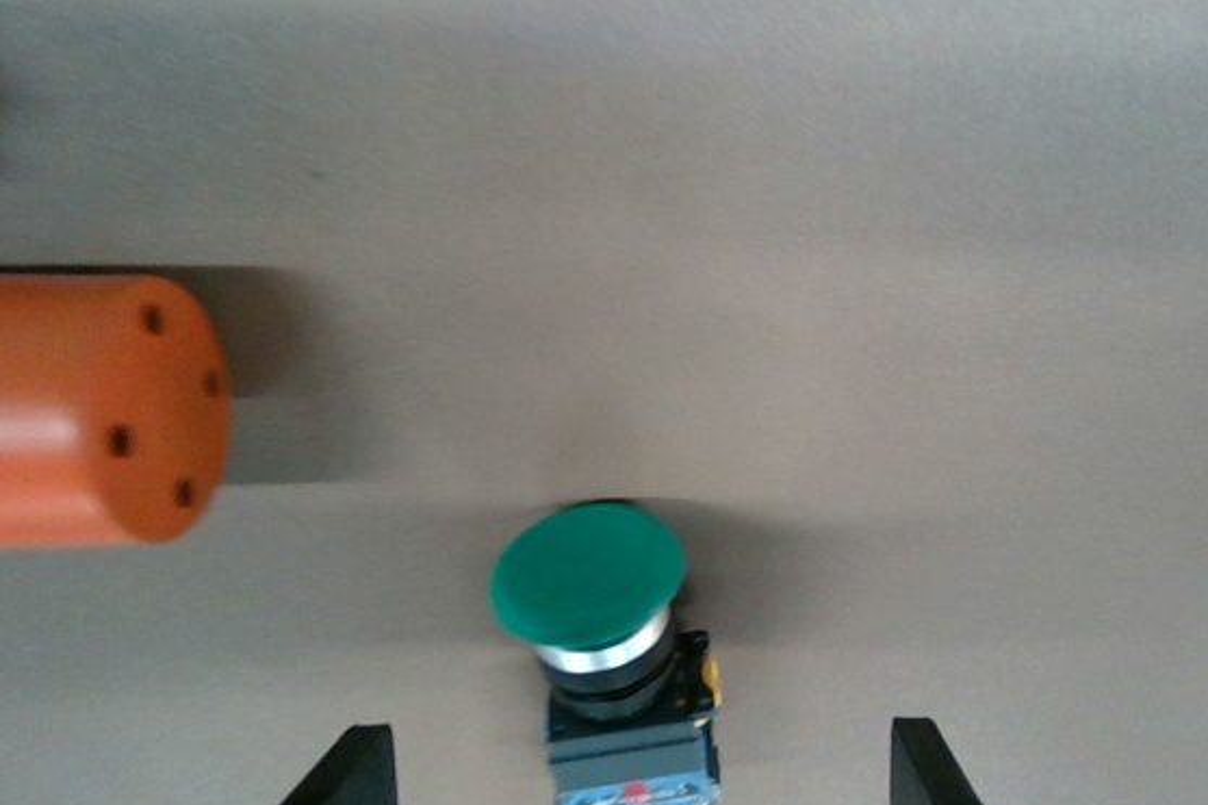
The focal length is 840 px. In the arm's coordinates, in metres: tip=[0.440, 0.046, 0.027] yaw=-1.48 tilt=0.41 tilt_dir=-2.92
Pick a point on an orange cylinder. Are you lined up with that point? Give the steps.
Orange cylinder: at (113, 363)
Going straight down, the gripper lands at: (647, 699)
Gap right in the picture ≈ -0.079 m
Gap up in the picture ≈ 0.080 m
Picture right, in the arm's axes = (cos(yaw), sin(yaw)) = (cos(-1.48), sin(-1.48)) = (0.091, -0.996)
Picture up, in the arm's axes = (-sin(yaw), cos(yaw)) = (0.996, 0.091)
Move = gap right × picture right + gap up × picture up = -0.079 × (0.091, -0.996) + 0.080 × (0.996, 0.091) = (0.072, 0.086) m
Target = tip + move = (0.440, 0.046) + (0.072, 0.086) = (0.512, 0.132) m
Distance to move = √(0.072² + 0.086²) = 0.112 m
Lined up (within 0.02 m)? 0.112 ≥ 0.02, so no
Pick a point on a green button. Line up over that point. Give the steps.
Green button: at (590, 573)
Going straight down, the gripper lands at: (647, 699)
Gap right in the picture ≈ -0.009 m
Gap up in the picture ≈ 0.029 m
Picture right, in the arm's axes = (cos(yaw), sin(yaw)) = (cos(-1.48), sin(-1.48)) = (0.091, -0.996)
Picture up, in the arm's axes = (-sin(yaw), cos(yaw)) = (0.996, 0.091)
Move = gap right × picture right + gap up × picture up = -0.009 × (0.091, -0.996) + 0.029 × (0.996, 0.091) = (0.028, 0.012) m
Target = tip + move = (0.440, 0.046) + (0.028, 0.012) = (0.468, 0.058) m
Distance to move = √(0.028² + 0.012²) = 0.030 m
Lined up before the move (within 0.02 m)? 0.030 ≥ 0.02, so no
